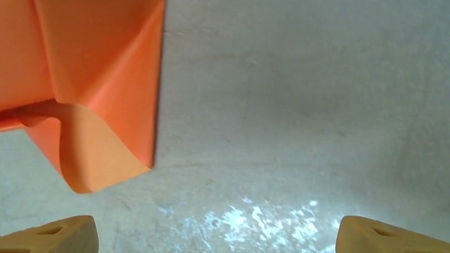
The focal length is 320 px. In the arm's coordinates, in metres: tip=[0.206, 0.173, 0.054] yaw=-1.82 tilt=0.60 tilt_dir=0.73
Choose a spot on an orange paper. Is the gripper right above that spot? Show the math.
Orange paper: at (63, 3)
Going straight down, the gripper lands at: (269, 186)
Gap right in the picture ≈ -0.056 m
Gap up in the picture ≈ 0.069 m
Picture right, in the arm's axes = (cos(yaw), sin(yaw)) = (cos(-1.82), sin(-1.82)) = (-0.247, -0.969)
Picture up, in the arm's axes = (-sin(yaw), cos(yaw)) = (0.969, -0.247)
Move = gap right × picture right + gap up × picture up = -0.056 × (-0.247, -0.969) + 0.069 × (0.969, -0.247) = (0.081, 0.037) m
New position = tip + move = (0.206, 0.173) + (0.081, 0.037) = (0.287, 0.210) m
Distance to move = √(0.081² + 0.037²) = 0.089 m
Lined up (within 0.02 m)? 0.089 ≥ 0.02, so no
